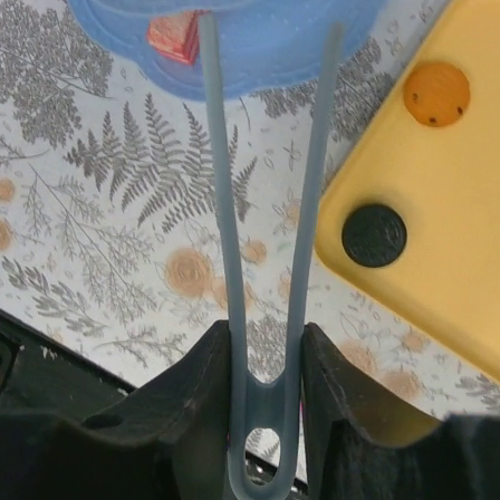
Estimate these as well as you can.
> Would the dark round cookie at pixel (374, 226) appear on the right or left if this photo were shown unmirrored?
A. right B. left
A
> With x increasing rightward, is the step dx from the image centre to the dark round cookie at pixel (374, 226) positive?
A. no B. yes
B
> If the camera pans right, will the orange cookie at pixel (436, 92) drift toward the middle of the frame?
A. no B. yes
B
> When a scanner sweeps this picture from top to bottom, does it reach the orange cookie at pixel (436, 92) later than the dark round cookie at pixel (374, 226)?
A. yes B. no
B
